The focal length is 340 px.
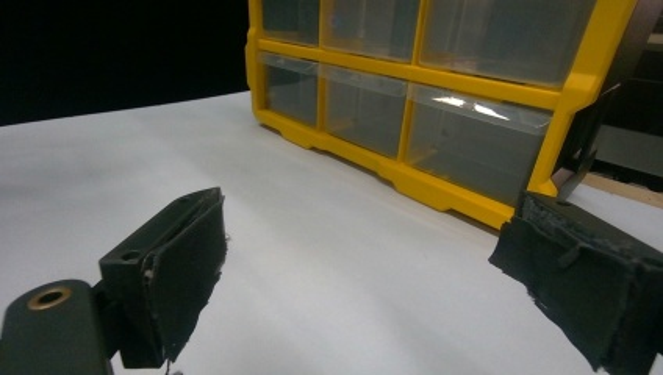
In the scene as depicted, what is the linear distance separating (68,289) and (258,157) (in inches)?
13.94

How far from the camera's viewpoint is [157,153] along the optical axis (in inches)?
16.23

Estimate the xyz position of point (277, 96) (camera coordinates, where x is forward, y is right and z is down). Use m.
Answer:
(0.469, -0.074, -0.126)

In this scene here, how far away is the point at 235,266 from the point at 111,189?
0.593ft

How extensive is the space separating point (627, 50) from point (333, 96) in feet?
0.839

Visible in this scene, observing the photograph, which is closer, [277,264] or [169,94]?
[277,264]

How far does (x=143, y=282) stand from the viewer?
0.063 m

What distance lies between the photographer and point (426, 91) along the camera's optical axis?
11.47 inches

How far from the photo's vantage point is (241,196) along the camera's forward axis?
32.9 cm

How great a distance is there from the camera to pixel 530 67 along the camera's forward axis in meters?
0.237

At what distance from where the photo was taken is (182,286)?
0.242ft

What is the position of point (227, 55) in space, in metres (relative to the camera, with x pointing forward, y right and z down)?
(0.800, -0.244, -0.311)

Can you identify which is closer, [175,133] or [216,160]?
[216,160]

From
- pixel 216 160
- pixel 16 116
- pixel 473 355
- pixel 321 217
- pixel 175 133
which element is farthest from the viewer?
pixel 16 116

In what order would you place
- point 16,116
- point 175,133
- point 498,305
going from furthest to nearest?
1. point 16,116
2. point 175,133
3. point 498,305

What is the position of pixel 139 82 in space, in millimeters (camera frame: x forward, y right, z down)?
(690, -390, -215)

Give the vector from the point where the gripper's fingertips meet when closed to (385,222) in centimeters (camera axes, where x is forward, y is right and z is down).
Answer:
(18.5, 3.9, 2.5)

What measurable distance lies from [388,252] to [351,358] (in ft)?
0.316

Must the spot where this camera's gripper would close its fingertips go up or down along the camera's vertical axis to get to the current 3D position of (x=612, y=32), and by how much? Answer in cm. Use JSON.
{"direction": "up", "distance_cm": 9.7}

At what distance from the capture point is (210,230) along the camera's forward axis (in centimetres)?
8.4

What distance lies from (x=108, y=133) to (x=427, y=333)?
482 mm

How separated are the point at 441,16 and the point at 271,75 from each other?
260mm

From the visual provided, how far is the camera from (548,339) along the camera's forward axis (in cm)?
19.6

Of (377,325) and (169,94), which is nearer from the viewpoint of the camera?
(377,325)

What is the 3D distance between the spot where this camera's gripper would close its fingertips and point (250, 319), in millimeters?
129

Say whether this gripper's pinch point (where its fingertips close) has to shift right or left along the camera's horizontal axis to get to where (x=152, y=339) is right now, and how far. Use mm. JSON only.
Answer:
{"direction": "left", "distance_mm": 44}

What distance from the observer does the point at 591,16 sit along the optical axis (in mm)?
202
